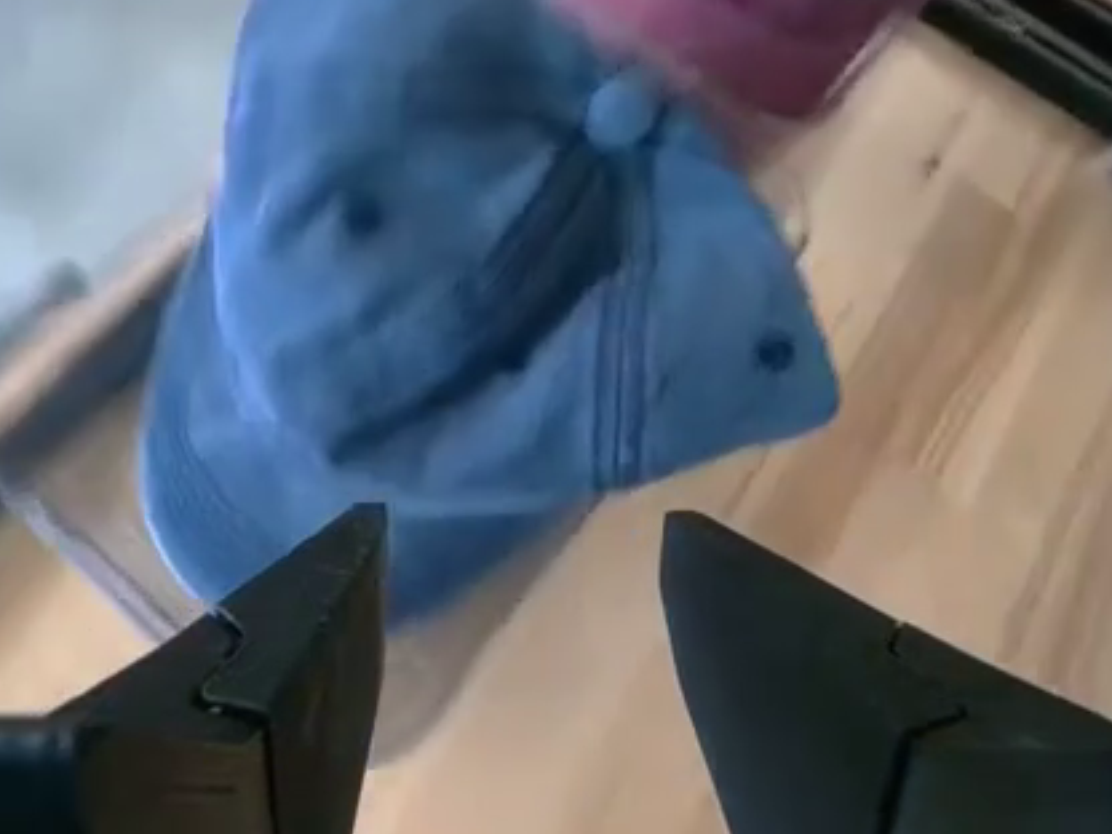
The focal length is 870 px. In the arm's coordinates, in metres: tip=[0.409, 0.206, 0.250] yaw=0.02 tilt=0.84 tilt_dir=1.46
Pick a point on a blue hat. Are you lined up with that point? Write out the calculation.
Blue hat: pixel (493, 324)
Going straight down, the gripper lands at: (404, 750)
Error right in the picture ~ 0.007 m
Error up in the picture ~ 0.083 m
Picture right, in the arm's axes = (cos(yaw), sin(yaw)) = (cos(0.02), sin(0.02)) = (1.000, 0.020)
Picture up, in the arm's axes = (-sin(yaw), cos(yaw)) = (-0.020, 1.000)
Move = error right * picture right + error up * picture up = 0.007 * (1.000, 0.020) + 0.083 * (-0.020, 1.000) = (0.005, 0.083) m
New position = tip + move = (0.409, 0.206) + (0.005, 0.083) = (0.414, 0.289) m
Length of the move = sqrt(0.005**2 + 0.083**2) = 0.083 m
Lined up (within 0.02 m)? 0.083 >= 0.02, so no
